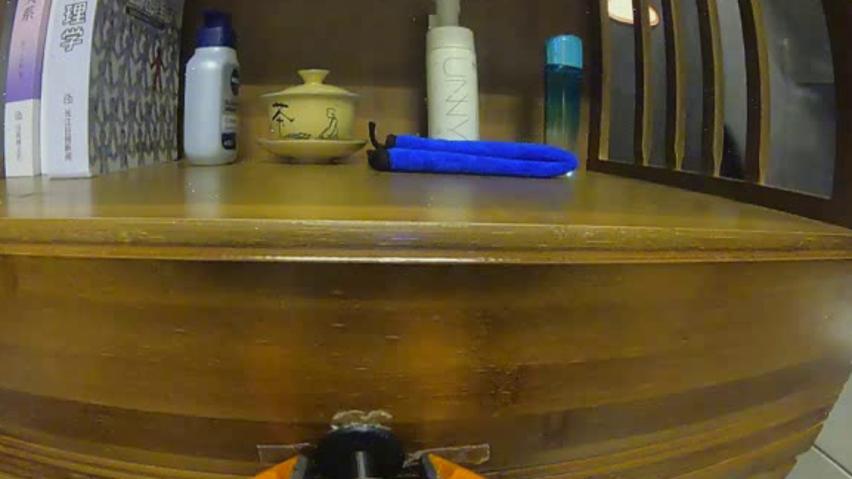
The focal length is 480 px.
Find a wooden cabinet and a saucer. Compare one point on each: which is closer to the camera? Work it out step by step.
Wooden cabinet: pixel (25, 357), depth ≈ 13.0 cm
Saucer: pixel (313, 151), depth ≈ 34.5 cm
Compare the depths: 13.0 < 34.5
Closer to the camera: wooden cabinet
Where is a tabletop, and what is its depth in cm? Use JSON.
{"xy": [143, 218], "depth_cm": 13.0}
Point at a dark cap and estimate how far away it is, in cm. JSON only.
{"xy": [217, 30], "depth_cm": 31.2}
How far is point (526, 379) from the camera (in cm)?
14.2
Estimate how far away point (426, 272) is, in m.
0.132
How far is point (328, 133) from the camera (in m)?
0.343
